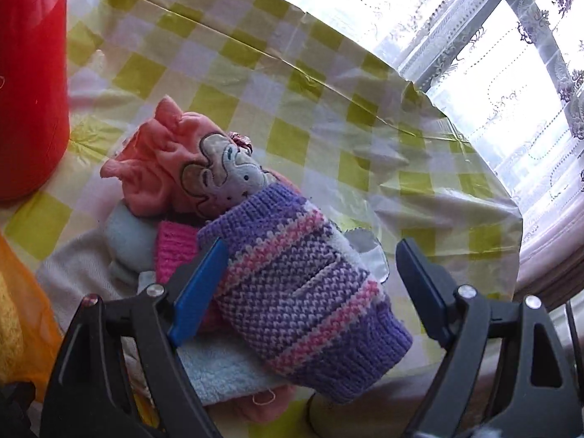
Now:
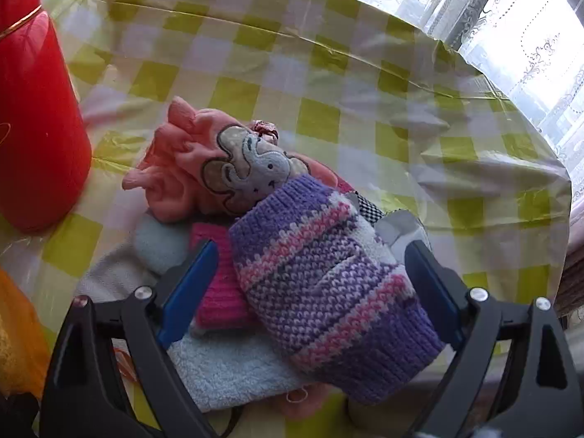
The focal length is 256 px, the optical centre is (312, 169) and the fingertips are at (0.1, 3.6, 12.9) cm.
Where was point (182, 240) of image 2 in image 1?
[152, 235]
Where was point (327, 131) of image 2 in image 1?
[295, 153]
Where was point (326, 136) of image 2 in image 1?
[293, 158]
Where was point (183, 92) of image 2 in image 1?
[164, 93]
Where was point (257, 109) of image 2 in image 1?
[233, 122]
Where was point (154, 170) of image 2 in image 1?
[133, 163]
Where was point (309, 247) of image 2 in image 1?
[288, 254]
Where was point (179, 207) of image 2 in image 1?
[154, 202]
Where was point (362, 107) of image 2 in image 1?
[329, 135]
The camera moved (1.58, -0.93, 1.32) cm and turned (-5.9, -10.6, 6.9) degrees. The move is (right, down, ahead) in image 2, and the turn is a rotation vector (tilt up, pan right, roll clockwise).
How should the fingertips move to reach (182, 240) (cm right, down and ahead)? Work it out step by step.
Same point in image 1: (152, 235)
Lens distortion: too large to triangulate
Depth ≈ 16.0 cm
Right of the camera ≈ -9.2 cm
Down from the camera ≈ 5.1 cm
Offset = (right, down, depth) − fingertips = (-9.2, 5.1, 16.0) − (0.1, 3.6, 12.9) = (-9.3, 1.5, 3.1) cm
Would the fingertips close on that exact spot? no
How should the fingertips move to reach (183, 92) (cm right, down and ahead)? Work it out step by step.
Same point in image 1: (164, 93)
Lens distortion: too large to triangulate
Depth ≈ 27.7 cm
Right of the camera ≈ -16.0 cm
Down from the camera ≈ -9.5 cm
Offset = (right, down, depth) − fingertips = (-16.0, -9.5, 27.7) − (0.1, 3.6, 12.9) = (-16.1, -13.1, 14.8) cm
Would the fingertips close on that exact spot? no
